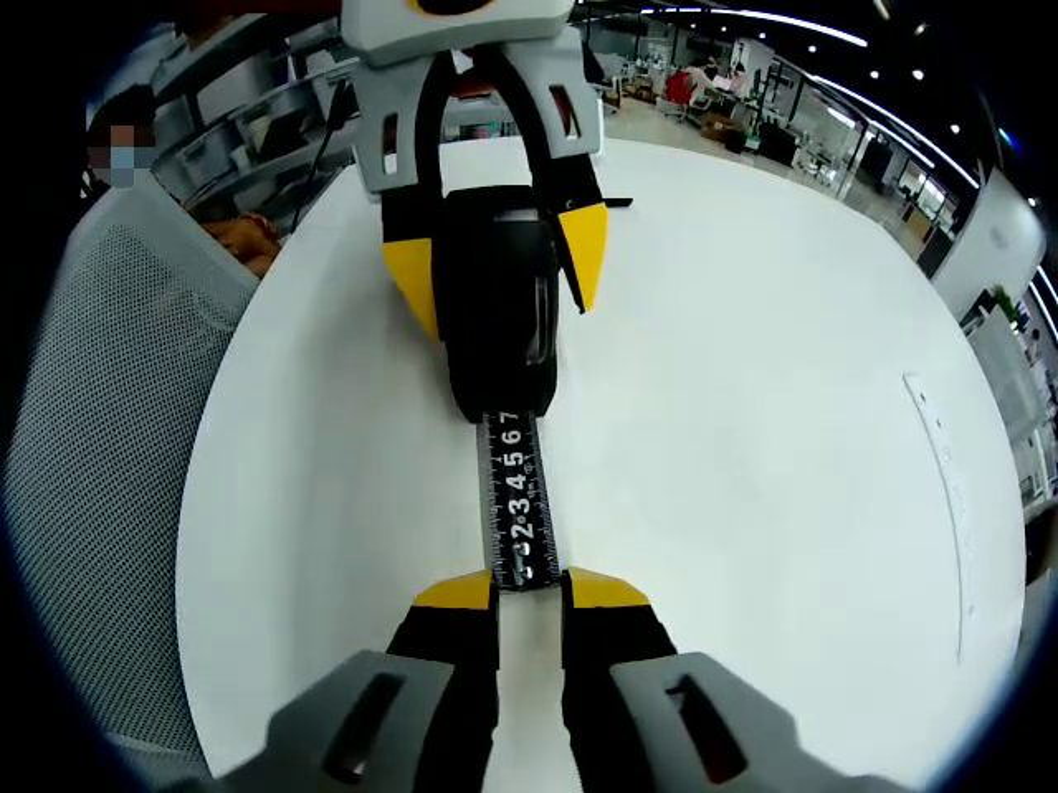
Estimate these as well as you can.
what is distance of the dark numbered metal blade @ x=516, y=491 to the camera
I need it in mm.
It's about 132mm away.
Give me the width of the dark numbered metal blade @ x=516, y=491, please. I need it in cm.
roughly 2.3cm
